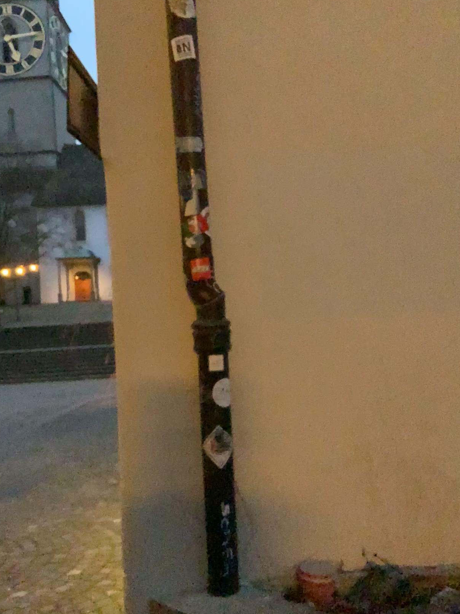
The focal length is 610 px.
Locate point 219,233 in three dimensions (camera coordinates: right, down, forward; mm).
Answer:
(-34, -249, 2051)

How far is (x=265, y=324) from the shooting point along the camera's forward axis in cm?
207

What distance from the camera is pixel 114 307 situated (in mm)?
2086

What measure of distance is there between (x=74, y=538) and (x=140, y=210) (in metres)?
3.30

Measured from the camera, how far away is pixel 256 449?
6.81ft

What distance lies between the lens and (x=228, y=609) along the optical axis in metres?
1.89

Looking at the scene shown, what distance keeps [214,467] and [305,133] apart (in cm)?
116

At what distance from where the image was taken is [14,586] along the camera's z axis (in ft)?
12.4

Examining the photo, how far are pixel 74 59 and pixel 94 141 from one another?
29cm

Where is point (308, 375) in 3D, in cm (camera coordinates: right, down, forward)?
(26, 23, 208)

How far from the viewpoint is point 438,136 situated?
2081mm

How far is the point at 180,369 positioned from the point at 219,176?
0.67 metres

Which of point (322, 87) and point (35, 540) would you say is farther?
point (35, 540)

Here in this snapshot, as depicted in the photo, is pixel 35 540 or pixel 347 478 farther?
pixel 35 540

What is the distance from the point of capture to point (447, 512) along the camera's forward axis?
209 cm

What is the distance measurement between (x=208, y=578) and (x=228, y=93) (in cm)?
162

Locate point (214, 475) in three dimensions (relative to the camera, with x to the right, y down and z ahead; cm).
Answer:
(-5, 55, 202)

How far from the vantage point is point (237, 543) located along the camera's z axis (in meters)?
2.05

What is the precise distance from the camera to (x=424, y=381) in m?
2.09

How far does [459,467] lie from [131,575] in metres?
1.15

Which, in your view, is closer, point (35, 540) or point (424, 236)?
point (424, 236)
